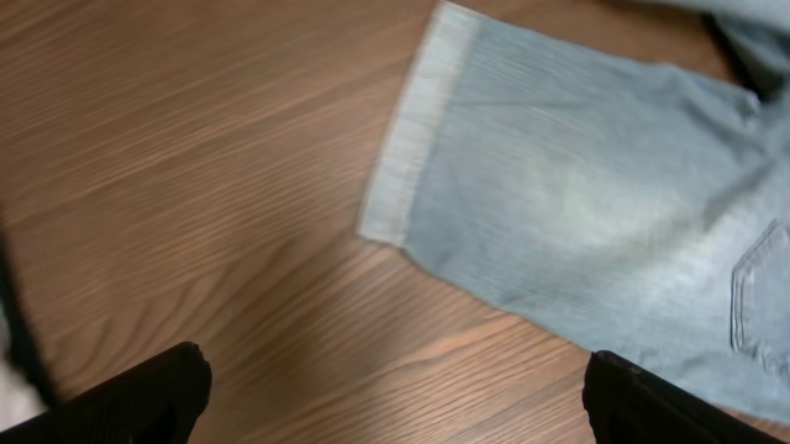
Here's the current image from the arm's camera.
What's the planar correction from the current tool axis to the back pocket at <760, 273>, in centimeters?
Go 31.7cm to the right and 11.9cm down.
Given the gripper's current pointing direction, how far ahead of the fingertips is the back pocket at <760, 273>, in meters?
0.221m.
